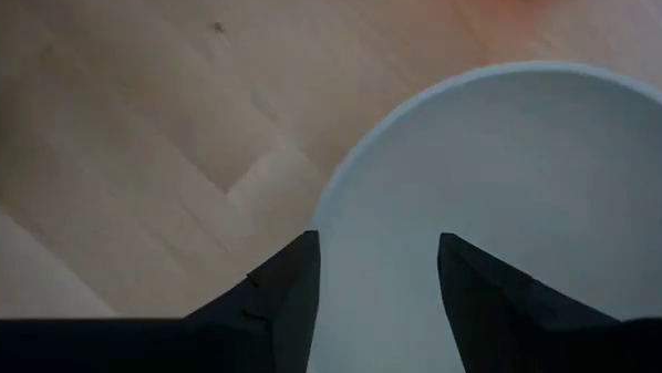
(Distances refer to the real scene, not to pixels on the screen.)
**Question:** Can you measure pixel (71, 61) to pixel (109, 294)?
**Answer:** 12.1 centimeters.

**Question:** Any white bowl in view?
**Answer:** Yep.

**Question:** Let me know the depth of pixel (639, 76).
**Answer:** 17.2 centimeters.

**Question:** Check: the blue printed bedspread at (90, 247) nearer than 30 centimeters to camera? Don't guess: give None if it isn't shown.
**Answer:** None

